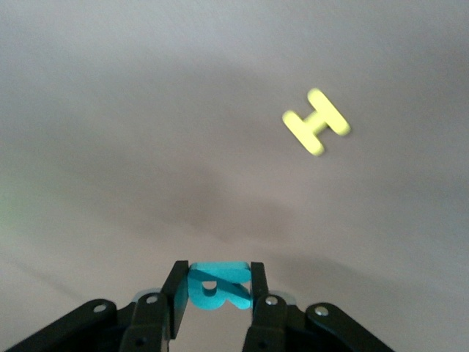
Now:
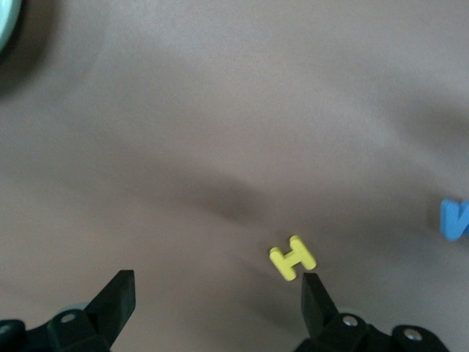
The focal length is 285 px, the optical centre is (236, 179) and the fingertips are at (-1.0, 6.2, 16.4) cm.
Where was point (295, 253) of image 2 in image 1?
[317, 113]
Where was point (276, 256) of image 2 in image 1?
[293, 120]
